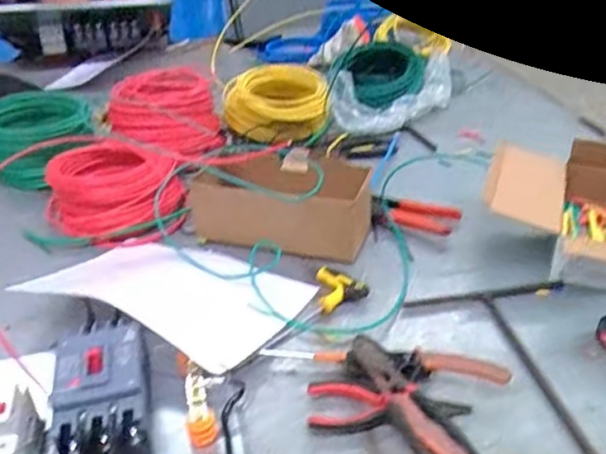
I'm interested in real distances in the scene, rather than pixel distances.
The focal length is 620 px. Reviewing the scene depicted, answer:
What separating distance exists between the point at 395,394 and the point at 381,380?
0.060ft

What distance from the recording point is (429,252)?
2.615 feet

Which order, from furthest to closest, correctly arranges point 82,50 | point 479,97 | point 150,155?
point 82,50
point 479,97
point 150,155

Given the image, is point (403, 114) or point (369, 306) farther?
point (403, 114)

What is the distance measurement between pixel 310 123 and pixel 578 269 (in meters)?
0.506

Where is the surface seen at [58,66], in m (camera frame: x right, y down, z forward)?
(-0.612, -0.402, 1.540)

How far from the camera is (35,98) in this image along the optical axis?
3.435 ft

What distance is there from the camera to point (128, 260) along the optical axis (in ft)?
2.520

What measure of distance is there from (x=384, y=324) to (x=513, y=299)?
0.156 m

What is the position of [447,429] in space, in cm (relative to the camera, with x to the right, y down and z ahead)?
(13.2, 18.5, 56.1)

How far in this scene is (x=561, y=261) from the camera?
724 millimetres

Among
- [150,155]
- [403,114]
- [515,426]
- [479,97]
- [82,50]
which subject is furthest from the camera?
[82,50]

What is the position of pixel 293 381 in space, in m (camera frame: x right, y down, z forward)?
(-0.010, 0.156, 0.619)

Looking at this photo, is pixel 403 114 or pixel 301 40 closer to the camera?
pixel 403 114

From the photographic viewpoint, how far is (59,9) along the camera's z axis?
4.781 feet

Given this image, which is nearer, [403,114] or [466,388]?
[466,388]

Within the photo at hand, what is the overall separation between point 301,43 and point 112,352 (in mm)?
1159

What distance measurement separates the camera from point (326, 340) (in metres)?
0.667

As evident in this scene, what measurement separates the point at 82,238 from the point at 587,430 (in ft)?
2.119

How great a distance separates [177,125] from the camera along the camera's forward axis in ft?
3.328

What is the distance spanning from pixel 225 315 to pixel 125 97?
0.542 meters

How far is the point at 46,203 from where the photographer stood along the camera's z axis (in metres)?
0.909

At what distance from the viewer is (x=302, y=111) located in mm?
1044
